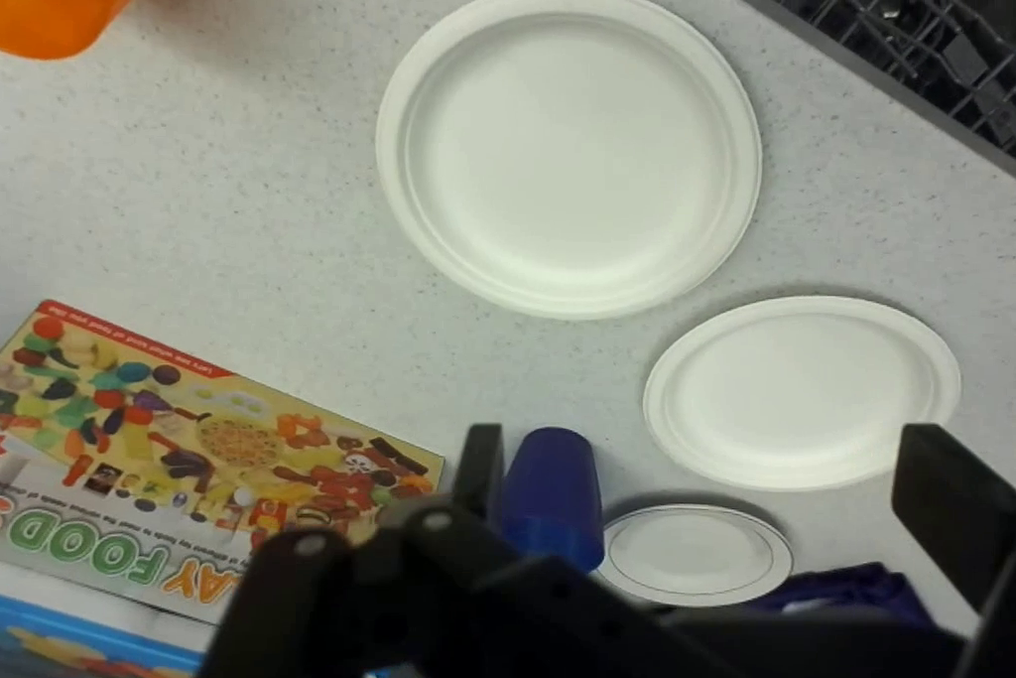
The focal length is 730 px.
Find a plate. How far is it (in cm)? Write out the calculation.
Position in the image: (570, 140)
Endpoints: (377, 159), (760, 159)
Span in the image = 760 − 377 = 383 px
Actual span ≈ 18.6 cm
Depth = focal length × actual span / span in the image = 730 × 18.6 / 383 = 35.5 cm
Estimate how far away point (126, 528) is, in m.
0.402
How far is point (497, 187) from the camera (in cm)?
36.7
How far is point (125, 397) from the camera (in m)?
0.447
